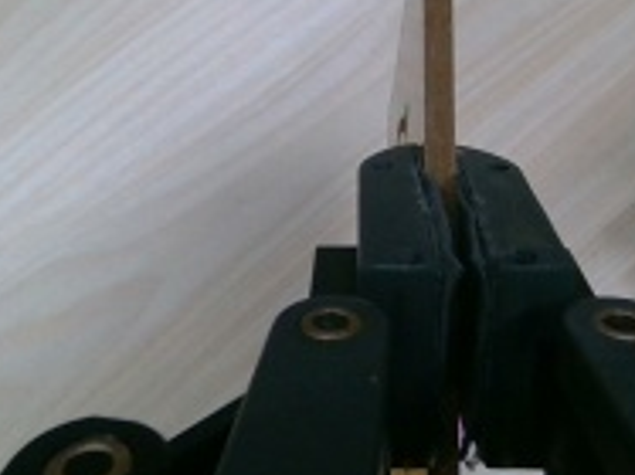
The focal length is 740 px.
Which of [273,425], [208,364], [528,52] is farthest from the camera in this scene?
[528,52]

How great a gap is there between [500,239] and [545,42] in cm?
22.8

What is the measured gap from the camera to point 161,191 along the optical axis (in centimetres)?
27.8

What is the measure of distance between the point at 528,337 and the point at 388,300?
16 millimetres

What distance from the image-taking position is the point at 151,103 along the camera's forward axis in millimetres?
285

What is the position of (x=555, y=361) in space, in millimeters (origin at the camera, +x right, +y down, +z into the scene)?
(25, 13, 78)

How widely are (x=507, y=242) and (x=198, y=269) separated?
19.8 cm

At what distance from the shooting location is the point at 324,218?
275mm

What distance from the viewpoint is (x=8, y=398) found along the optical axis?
0.868 ft

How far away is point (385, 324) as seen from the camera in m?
0.076

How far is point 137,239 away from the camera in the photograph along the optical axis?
0.274 m

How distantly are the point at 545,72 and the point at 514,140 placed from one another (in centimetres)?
3.2

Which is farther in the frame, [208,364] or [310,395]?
[208,364]

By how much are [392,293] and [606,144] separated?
22.6cm

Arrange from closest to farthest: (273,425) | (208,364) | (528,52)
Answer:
(273,425), (208,364), (528,52)

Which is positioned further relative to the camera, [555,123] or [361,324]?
[555,123]

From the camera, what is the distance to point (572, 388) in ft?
0.237

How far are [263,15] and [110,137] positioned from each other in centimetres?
7.6

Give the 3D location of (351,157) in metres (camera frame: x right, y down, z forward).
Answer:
(0.013, -0.031, 0.279)

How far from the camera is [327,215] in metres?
0.275

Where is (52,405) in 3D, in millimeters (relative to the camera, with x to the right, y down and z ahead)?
(-90, 57, 264)

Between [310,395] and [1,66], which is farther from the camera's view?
[1,66]

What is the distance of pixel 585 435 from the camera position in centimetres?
7.3
